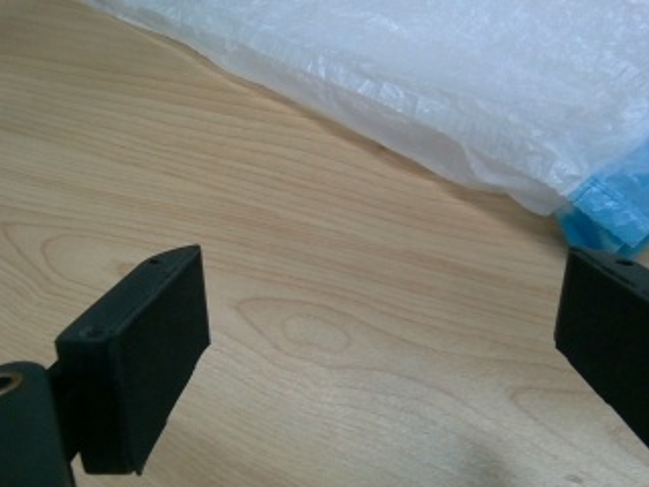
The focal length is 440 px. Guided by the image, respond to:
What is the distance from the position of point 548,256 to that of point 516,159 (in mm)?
41

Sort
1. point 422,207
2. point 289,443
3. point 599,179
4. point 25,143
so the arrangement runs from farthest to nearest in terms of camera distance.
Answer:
point 25,143 → point 422,207 → point 599,179 → point 289,443

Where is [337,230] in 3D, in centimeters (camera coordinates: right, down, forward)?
(0.6, -0.6, 18.6)

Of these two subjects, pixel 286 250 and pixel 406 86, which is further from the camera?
pixel 406 86

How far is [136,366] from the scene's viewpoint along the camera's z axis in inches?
2.75

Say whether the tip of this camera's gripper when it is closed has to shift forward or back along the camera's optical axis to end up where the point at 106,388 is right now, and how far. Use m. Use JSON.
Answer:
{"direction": "back", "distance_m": 0.047}

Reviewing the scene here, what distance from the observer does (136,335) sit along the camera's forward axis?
0.07 meters

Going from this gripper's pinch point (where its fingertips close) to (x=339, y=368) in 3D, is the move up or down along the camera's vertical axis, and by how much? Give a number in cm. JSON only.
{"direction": "down", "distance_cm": 3.5}

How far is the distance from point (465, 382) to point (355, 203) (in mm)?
89

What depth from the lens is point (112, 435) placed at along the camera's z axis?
0.219 ft

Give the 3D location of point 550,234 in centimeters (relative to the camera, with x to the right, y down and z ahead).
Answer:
(9.1, -0.4, 17.4)

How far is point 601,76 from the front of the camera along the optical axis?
23.8cm

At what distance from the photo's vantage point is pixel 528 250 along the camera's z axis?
169 millimetres

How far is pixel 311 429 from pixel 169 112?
0.20 metres

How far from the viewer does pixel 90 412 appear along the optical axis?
0.07 meters

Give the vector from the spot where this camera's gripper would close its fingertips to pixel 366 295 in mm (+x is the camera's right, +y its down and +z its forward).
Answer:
(2, 13, 52)

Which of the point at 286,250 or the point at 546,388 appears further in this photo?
the point at 286,250

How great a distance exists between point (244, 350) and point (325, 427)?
0.128ft

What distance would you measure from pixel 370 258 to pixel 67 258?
12.7 centimetres

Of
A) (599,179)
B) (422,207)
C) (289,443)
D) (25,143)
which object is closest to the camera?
(289,443)

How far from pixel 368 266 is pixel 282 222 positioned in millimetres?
44

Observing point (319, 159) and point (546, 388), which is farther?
point (319, 159)

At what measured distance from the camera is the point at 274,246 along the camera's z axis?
183 mm

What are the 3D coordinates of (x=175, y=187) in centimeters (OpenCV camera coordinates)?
(-7.1, -2.7, 21.3)

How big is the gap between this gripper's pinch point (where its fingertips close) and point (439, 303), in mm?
56

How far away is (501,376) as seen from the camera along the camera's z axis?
13.8 centimetres

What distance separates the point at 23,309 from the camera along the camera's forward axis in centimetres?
17.4
